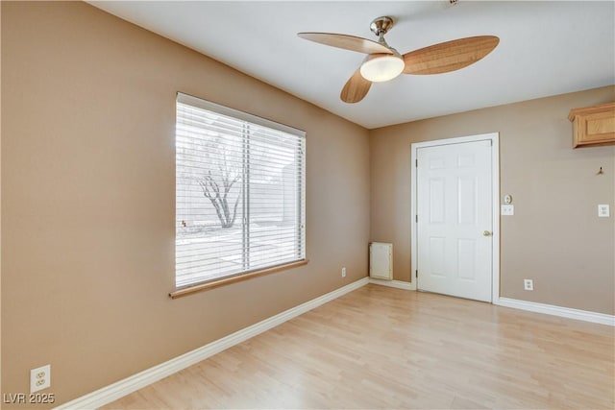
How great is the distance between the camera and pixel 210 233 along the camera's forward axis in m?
2.38

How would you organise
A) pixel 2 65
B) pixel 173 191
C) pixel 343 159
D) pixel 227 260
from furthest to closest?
pixel 343 159, pixel 227 260, pixel 173 191, pixel 2 65

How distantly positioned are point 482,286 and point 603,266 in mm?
1165

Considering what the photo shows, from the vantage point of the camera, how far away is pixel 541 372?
83.0 inches

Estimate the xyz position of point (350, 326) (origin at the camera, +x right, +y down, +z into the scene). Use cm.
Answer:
(44, 127, 292)

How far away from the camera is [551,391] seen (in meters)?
1.89

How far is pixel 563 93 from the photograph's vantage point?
3145 millimetres

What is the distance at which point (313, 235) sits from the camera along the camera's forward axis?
3.47 m

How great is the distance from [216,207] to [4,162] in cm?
127

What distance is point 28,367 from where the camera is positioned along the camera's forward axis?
1527 millimetres

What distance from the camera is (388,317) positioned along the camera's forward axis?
317 centimetres

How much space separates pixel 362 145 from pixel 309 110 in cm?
136

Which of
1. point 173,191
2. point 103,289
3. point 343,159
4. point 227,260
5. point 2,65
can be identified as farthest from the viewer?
point 343,159

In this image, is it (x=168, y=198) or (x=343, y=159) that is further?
(x=343, y=159)

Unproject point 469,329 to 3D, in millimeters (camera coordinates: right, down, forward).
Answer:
(1636, 1262, 2838)

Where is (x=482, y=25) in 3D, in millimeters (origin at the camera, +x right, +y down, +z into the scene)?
(1207, -1237, 1933)

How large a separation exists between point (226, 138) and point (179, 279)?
4.08ft

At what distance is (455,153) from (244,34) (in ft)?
10.2

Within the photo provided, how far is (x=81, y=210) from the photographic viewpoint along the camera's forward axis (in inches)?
67.1

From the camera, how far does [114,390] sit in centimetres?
182

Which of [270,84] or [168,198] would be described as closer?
[168,198]

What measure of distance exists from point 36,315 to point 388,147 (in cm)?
429

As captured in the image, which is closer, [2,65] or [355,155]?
[2,65]
